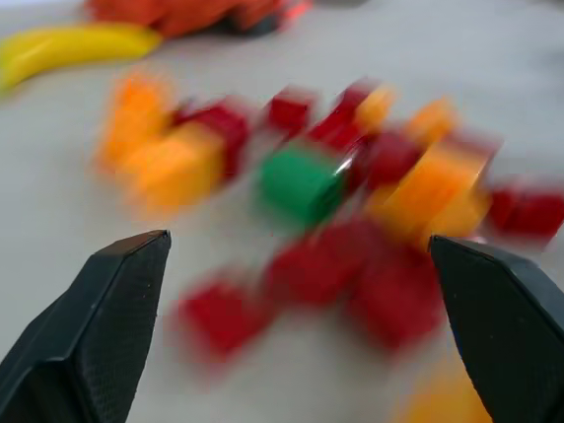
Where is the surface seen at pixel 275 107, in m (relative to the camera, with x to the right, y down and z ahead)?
(-0.005, -0.072, 0.275)

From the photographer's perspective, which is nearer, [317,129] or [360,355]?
[360,355]

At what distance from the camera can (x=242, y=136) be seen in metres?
0.219

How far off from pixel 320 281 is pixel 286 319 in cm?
2.0

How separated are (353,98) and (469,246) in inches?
7.64

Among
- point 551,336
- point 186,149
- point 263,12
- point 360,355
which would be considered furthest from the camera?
point 263,12

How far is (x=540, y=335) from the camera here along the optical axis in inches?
2.48

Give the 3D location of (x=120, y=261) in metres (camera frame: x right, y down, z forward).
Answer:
(-0.030, 0.010, 0.072)

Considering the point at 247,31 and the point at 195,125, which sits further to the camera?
the point at 247,31

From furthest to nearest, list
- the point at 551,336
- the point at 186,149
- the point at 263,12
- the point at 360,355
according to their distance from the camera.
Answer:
the point at 263,12
the point at 186,149
the point at 360,355
the point at 551,336

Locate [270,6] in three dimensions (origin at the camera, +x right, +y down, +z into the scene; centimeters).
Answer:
(-1.2, -21.6, 41.2)

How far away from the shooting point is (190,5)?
0.403 meters

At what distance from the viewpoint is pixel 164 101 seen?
0.230 metres

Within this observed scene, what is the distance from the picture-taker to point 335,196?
20.5 cm

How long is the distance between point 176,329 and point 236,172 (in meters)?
0.108

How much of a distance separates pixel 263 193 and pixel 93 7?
1.340 feet

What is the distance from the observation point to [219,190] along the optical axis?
0.216 m

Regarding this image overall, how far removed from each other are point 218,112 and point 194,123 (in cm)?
1.8

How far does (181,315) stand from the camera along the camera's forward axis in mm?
134

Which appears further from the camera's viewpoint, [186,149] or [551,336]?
[186,149]

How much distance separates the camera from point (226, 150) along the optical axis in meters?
0.211

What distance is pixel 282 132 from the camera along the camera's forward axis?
0.273 metres

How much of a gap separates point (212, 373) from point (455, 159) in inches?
5.74
